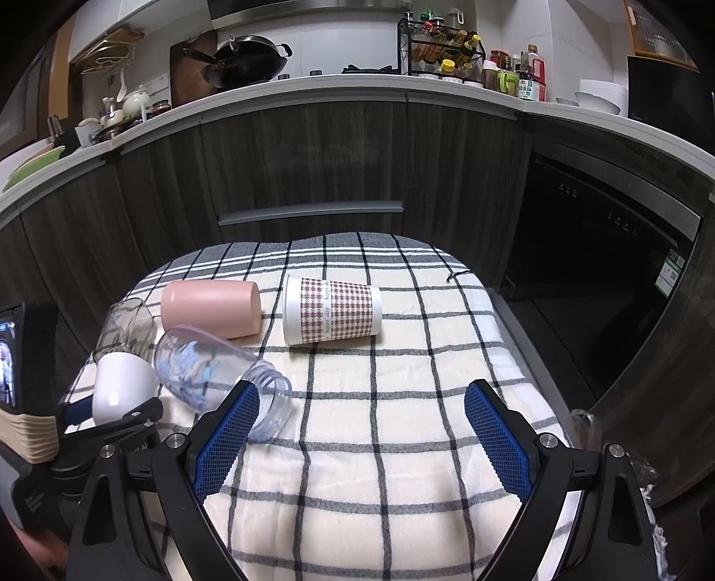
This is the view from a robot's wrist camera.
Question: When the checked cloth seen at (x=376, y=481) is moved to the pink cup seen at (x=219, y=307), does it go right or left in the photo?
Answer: left

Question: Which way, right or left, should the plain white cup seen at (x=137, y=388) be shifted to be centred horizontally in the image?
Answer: right

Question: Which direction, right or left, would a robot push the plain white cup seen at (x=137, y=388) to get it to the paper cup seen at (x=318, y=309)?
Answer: right

